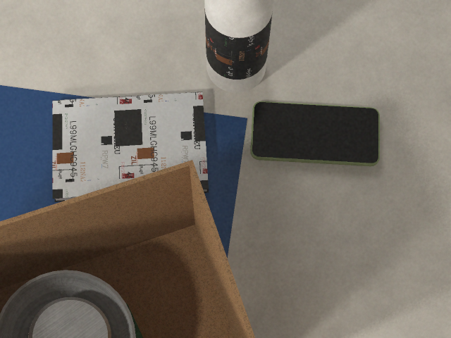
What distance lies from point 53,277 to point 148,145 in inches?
8.65

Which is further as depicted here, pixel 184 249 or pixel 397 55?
pixel 397 55

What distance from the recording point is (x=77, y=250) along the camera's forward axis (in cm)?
98.0

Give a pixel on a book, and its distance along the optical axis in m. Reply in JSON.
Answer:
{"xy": [124, 140], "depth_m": 1.068}

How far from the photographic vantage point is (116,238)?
0.988 metres

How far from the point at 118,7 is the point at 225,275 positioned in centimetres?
45.9

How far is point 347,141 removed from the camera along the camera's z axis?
1.077 m

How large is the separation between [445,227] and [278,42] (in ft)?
1.031

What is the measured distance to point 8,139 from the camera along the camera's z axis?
1.083m

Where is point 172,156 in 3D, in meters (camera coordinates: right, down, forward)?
(-0.065, -0.015, 1.062)

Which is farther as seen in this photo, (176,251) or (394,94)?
(394,94)

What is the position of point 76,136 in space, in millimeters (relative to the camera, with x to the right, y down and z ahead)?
(-182, -40, 1070)

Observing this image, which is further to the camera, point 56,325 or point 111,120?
point 111,120

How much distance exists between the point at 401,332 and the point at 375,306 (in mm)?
41

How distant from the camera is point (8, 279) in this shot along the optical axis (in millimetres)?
997

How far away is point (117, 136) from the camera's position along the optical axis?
1070 millimetres

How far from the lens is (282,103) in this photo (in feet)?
3.588

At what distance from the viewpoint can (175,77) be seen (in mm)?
1113
